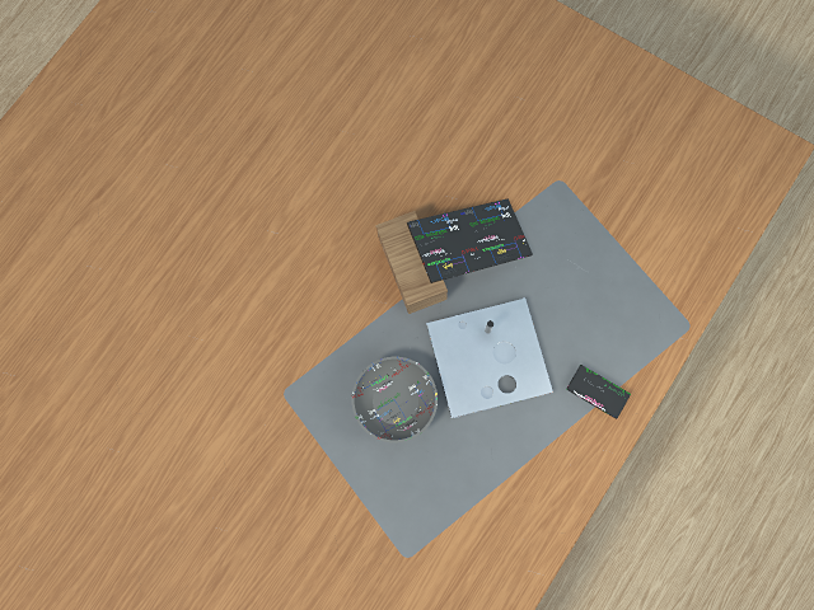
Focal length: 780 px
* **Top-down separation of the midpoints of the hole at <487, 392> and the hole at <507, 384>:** 3.3 cm
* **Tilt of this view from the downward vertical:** 13°
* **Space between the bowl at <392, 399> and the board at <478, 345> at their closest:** 2.2 cm
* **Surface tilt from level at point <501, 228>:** 22°
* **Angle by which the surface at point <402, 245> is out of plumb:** 90°
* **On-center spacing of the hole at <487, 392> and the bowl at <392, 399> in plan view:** 13.9 cm
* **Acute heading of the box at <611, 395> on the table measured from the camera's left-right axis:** 32°
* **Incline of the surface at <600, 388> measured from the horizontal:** 0°
